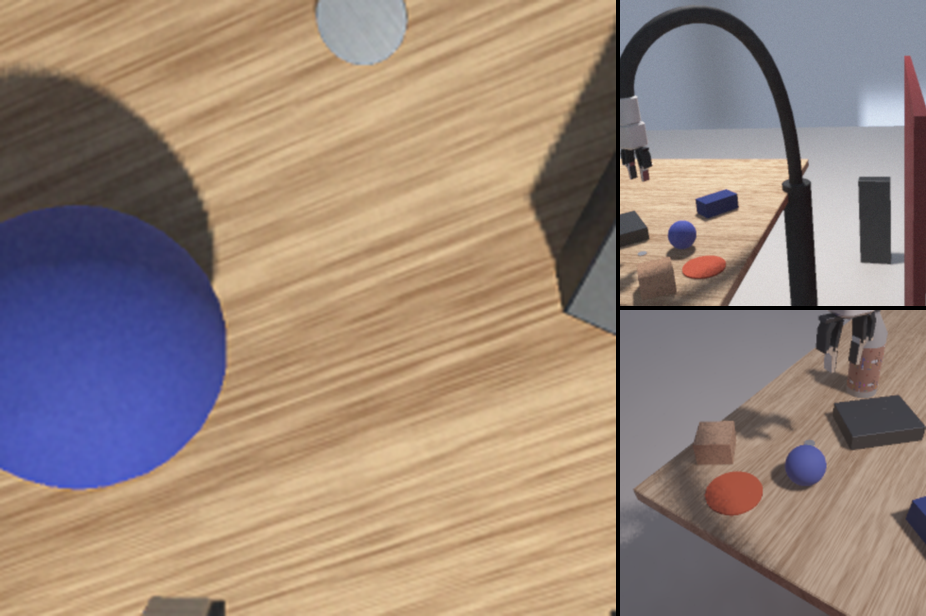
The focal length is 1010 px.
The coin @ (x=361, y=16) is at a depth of 239 mm.
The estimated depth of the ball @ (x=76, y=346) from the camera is 218 mm.
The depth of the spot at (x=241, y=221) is 267 mm.
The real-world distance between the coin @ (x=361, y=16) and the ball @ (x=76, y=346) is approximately 99 mm.
